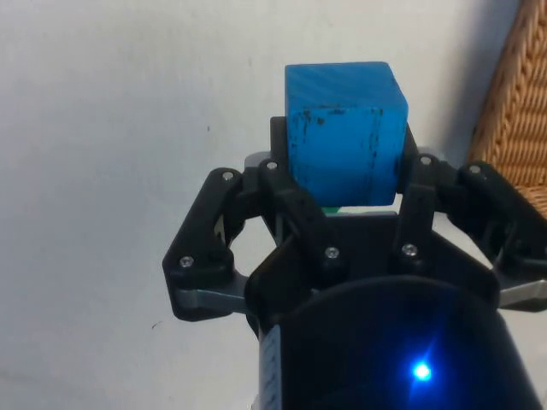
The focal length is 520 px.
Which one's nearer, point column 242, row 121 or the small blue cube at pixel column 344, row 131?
small blue cube at pixel column 344, row 131
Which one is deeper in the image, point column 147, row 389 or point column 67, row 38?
point column 147, row 389
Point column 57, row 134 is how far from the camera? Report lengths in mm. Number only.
445
